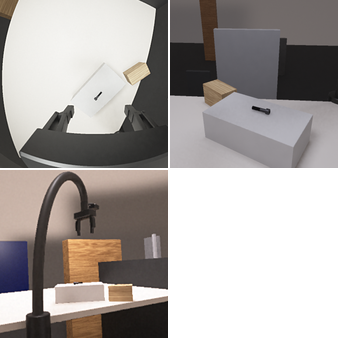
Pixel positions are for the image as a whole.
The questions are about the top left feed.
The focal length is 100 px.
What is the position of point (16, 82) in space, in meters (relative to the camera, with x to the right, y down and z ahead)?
(-0.489, -0.003, 0.600)

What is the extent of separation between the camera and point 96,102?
0.480 meters

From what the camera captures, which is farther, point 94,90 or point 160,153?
point 94,90

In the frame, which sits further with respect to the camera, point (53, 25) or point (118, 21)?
point (53, 25)

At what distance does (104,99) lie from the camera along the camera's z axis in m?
0.471

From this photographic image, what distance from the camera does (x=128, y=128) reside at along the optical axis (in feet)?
4.735

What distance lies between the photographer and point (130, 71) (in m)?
0.453

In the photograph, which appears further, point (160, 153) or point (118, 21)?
point (118, 21)

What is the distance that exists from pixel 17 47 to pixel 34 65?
19.6 cm

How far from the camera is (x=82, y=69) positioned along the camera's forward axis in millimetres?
529

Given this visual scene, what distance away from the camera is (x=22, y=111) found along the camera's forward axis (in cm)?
66.0

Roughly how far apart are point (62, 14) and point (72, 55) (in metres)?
0.257

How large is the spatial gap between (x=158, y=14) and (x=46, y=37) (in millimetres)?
1570

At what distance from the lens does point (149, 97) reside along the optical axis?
1.265 metres

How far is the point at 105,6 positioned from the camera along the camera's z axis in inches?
16.49

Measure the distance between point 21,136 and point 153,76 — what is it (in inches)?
70.38

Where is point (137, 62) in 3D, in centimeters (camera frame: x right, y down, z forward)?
(29.9, -11.7, 48.5)
